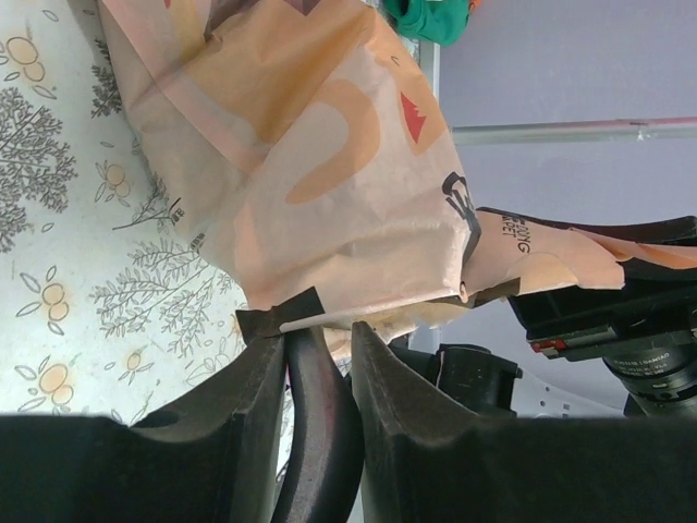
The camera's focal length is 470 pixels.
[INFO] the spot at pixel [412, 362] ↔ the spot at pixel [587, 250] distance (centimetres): 32.7
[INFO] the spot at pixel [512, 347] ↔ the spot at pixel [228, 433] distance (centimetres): 82.7
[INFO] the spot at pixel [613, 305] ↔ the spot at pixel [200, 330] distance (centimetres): 23.9
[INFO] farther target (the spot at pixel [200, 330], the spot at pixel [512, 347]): spot at pixel [512, 347]
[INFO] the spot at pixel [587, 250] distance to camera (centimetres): 23.4
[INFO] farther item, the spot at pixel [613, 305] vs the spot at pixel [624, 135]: spot at pixel [624, 135]
